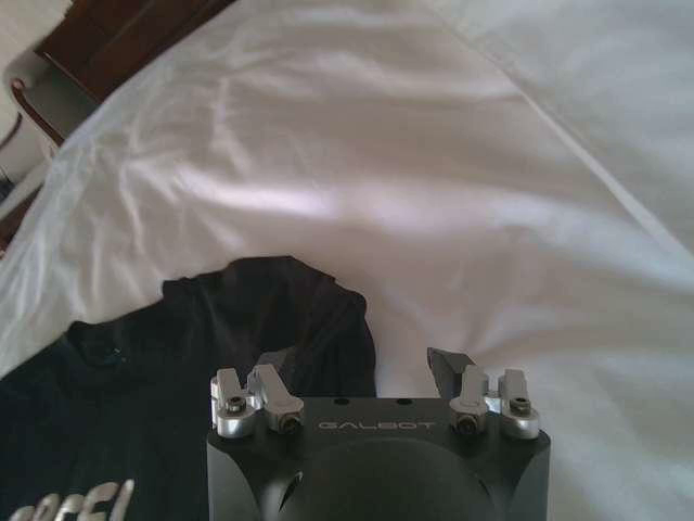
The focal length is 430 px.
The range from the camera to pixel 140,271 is 52.1 centimeters.
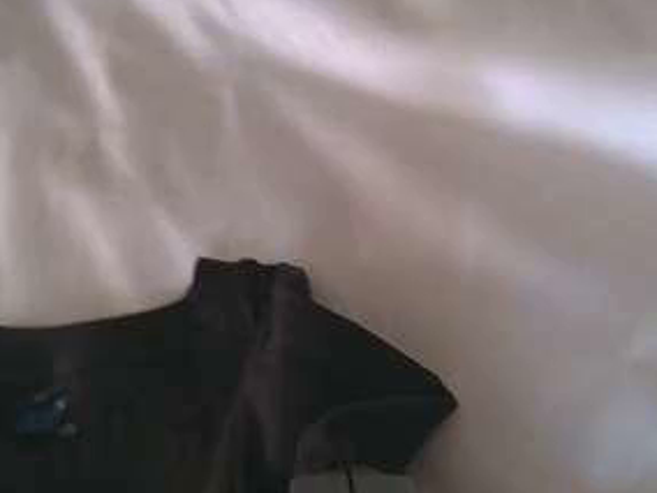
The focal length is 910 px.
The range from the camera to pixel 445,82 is 37.6 centimeters.
